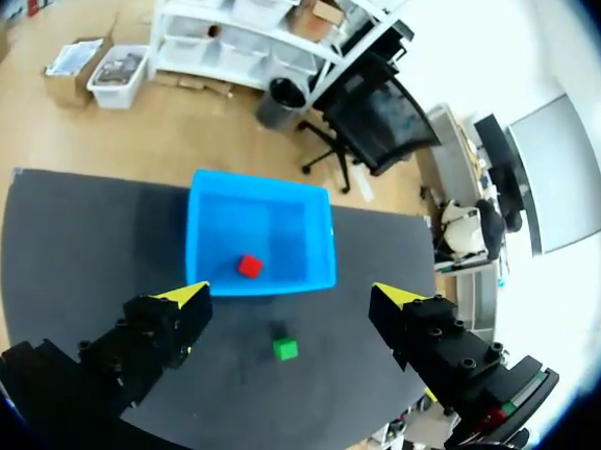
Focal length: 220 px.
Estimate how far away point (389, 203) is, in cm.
180.1
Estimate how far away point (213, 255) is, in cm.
32.7
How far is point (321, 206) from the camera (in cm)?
38.7
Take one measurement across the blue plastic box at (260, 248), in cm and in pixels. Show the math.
True size ≈ 17.1 cm
Opposite edges: (260, 177), (260, 295)
Apparent size = 295 − 177 = 118 px
